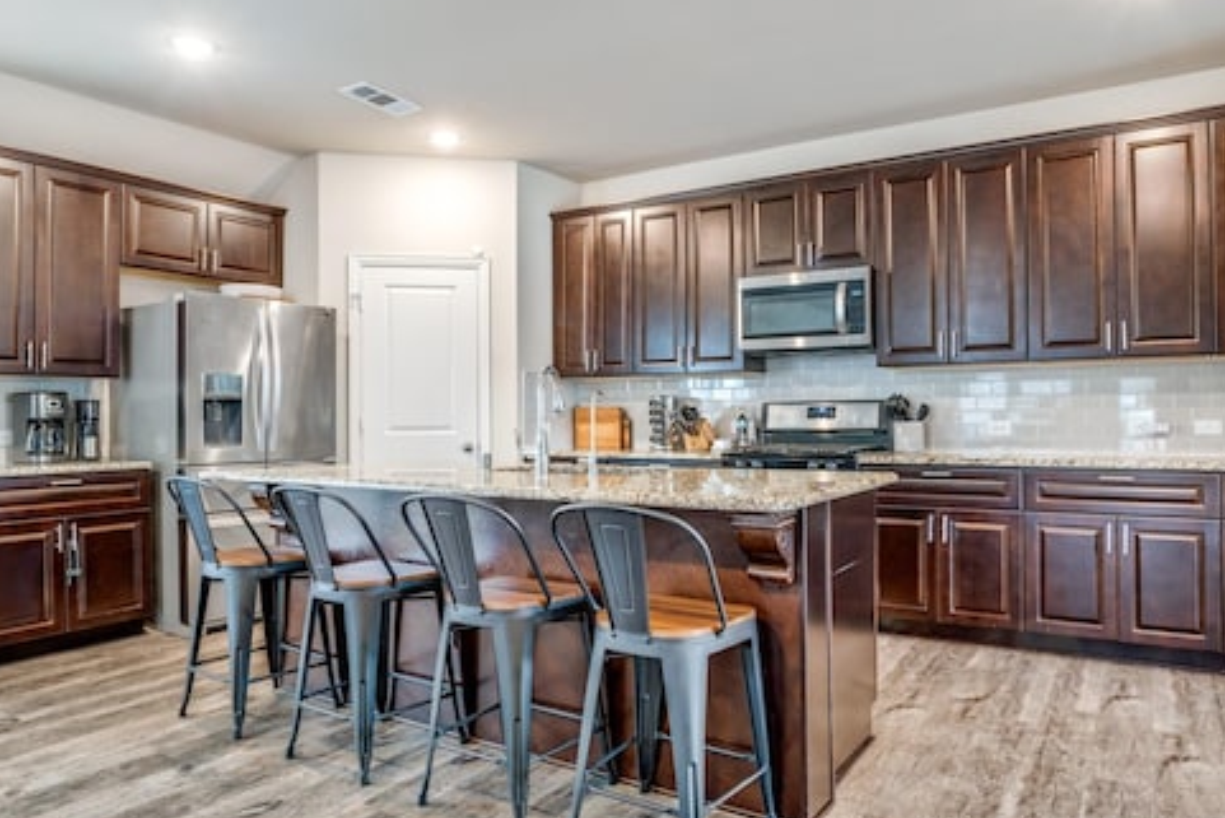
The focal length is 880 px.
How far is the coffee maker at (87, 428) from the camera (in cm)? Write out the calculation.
Opposite edges: (87, 398), (88, 459)
Physical size: about 32.3 cm
Size in pixels = sqrt((88 - 87)^2 + (459 - 398)^2) = 61 px
Distance from the camera = focal length * physical size / size in pixels = 880 * 32.3 / 61 = 466.0 cm
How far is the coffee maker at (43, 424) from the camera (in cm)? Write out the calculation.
Opposite edges: (39, 390), (39, 458)
Physical size: about 35.0 cm
Size in pixels = 458 - 390 = 68 px
Distance from the camera = focal length * physical size / size in pixels = 880 * 35.0 / 68 = 452.9 cm
